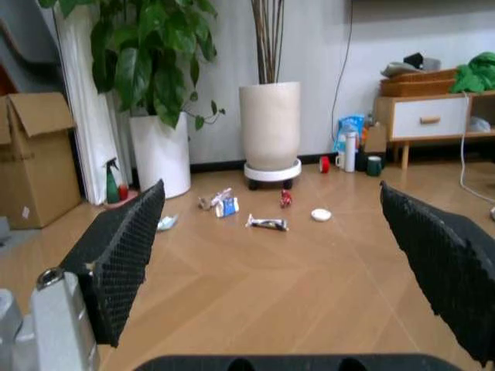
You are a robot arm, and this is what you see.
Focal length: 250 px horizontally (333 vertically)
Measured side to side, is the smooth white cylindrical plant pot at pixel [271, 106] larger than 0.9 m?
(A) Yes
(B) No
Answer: (B)
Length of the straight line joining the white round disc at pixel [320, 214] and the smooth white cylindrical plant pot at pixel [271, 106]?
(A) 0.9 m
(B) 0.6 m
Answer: (B)
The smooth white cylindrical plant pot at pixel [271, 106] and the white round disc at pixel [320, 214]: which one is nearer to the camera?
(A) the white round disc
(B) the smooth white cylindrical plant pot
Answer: (A)
